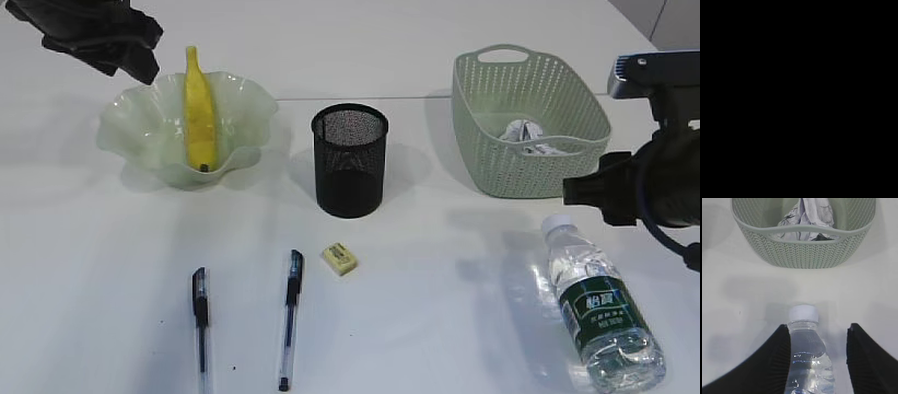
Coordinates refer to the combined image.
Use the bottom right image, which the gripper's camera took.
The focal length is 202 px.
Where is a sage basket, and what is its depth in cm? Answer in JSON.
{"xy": [804, 254], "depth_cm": 22.4}
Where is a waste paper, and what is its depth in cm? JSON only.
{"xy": [811, 213], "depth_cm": 24.9}
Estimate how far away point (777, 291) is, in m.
0.26
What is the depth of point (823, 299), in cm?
26.0
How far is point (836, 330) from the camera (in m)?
0.24
